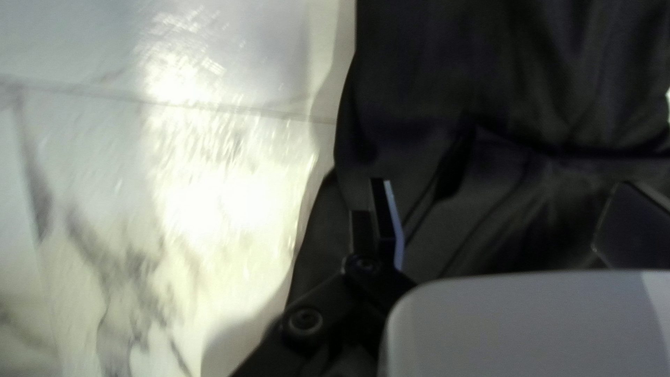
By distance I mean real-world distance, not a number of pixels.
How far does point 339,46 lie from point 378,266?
0.111m

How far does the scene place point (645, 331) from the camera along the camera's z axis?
66 millimetres

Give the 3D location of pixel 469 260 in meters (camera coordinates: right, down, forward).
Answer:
(0.073, 0.034, 0.208)

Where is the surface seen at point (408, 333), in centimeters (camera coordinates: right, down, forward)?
(1.3, 2.5, 6.9)

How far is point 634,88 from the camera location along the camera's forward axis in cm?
16.8

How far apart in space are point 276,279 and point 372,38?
0.138 m

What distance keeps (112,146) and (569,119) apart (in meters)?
0.212

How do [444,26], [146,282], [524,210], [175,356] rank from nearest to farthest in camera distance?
1. [444,26]
2. [524,210]
3. [146,282]
4. [175,356]

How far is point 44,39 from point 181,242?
0.351 ft

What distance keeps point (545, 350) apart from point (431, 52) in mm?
132

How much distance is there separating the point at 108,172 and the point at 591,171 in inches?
9.07

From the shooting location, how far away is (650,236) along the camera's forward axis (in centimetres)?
12.1

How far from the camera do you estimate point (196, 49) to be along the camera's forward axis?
16.3 cm

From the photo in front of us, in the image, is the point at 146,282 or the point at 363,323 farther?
the point at 146,282

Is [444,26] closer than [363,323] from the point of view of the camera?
No

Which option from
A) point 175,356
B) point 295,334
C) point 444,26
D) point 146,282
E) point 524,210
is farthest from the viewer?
point 175,356

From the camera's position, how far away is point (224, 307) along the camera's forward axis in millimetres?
222

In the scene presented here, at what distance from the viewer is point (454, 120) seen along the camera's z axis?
17.2 cm

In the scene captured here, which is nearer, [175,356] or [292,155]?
[292,155]

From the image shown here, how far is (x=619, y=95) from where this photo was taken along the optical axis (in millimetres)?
169

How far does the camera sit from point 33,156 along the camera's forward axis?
17.3cm

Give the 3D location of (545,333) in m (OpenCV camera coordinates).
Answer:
(0.037, 0.024, 0.066)

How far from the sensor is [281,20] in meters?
0.163
